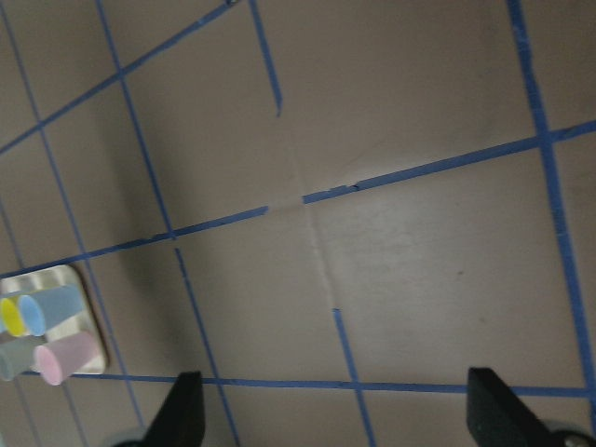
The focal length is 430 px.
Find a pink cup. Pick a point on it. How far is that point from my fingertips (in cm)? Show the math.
Where the fingertips would meet: at (331, 379), depth: about 16.0 cm
Pink cup: at (62, 356), depth: about 75.6 cm
Forward = object depth - fingertip depth = 75.6 - 16.0 = 59.6 cm
Right of the fingertips: about -42.7 cm
Down from the fingertips: about 17.5 cm
Distance = sqrt(forward^2 + right^2 + down^2) = sqrt(59.6^2 + (-42.7)^2 + 17.5^2) = 75.4 cm
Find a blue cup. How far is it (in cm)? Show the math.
Pixel: (44, 309)
Edges: (43, 290), (59, 322)
Size in pixels = sqrt((59 - 43)^2 + (322 - 290)^2) = 36 px
Physical size: about 6.4 cm
Depth = focal length * physical size / size in pixels = 430 * 6.4 / 36 = 76.4 cm
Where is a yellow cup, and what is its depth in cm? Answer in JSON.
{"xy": [13, 321], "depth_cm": 80.7}
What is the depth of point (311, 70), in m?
0.461
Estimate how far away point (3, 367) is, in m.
0.864
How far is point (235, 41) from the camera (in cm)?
50.1
